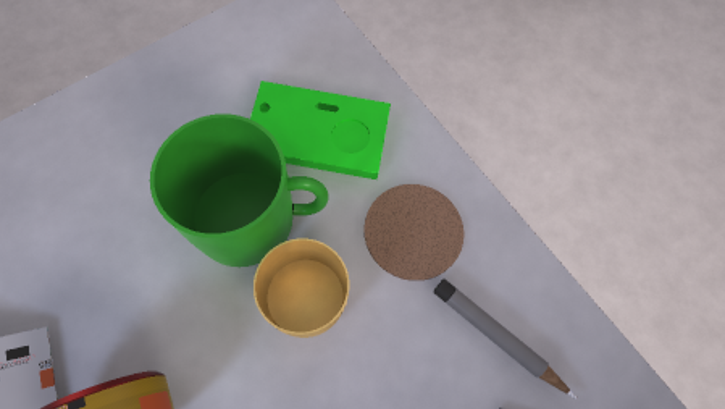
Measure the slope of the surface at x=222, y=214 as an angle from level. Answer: 0 degrees.
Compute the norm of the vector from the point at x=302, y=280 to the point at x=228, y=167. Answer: 115 mm.
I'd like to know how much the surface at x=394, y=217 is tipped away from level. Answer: 0 degrees.
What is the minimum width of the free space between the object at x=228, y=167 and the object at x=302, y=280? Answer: 8 mm.
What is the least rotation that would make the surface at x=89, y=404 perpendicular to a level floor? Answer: 76 degrees.
